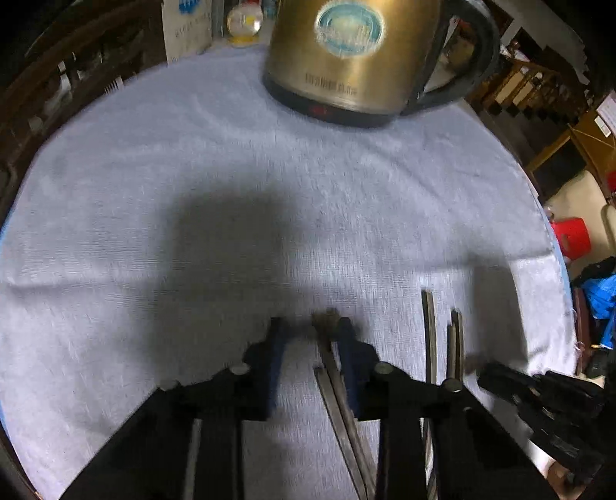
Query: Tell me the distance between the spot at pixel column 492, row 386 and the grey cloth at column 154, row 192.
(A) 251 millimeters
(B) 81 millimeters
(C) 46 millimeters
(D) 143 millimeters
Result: A
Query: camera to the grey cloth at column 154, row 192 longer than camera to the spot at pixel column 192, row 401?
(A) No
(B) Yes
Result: B
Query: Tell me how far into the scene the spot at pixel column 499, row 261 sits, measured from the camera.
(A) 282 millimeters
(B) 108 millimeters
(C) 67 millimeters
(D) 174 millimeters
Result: D
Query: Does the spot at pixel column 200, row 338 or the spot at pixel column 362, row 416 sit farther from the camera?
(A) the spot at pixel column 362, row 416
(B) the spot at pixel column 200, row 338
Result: B
